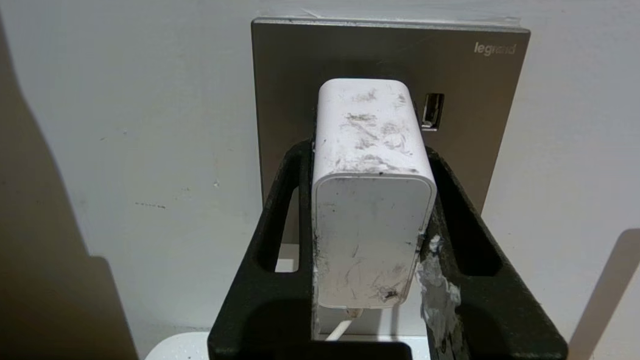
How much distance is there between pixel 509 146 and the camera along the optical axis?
5.98 inches

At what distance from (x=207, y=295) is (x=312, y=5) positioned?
0.15 m

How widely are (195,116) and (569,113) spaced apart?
0.14m

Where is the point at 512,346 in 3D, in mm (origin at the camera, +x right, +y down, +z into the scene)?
(33, 29, 68)

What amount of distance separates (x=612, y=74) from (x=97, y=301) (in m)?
0.26

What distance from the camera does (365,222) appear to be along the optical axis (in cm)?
10.0

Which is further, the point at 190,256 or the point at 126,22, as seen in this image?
the point at 190,256

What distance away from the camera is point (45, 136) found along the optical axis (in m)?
0.17

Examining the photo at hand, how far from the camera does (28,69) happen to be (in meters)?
0.15

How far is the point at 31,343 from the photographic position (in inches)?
9.45

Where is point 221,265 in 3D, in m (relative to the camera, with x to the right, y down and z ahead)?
(-0.048, 0.042, 0.196)

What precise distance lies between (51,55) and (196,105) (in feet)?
0.19

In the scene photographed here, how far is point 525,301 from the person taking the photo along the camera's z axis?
7.5 centimetres

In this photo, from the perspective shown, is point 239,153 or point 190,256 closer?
point 239,153

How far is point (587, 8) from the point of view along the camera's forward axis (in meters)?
0.12

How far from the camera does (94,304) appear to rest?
0.22 m

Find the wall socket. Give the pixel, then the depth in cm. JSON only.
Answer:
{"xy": [473, 105], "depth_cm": 13.7}

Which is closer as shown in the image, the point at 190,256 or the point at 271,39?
the point at 271,39
